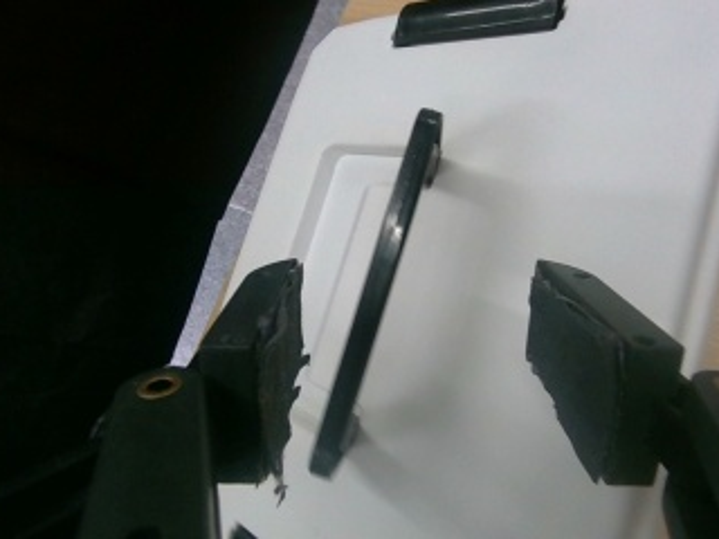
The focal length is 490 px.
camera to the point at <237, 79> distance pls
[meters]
Depth: 1.127 meters.
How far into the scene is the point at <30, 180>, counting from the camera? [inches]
Approximately 36.6 inches.
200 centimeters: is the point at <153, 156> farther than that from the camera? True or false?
false
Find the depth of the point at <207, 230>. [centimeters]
Around 122.2 centimeters.
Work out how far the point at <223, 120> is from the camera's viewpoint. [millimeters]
The point at <223, 120> sits about 1147 millimeters away.
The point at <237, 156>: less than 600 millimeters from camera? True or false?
false
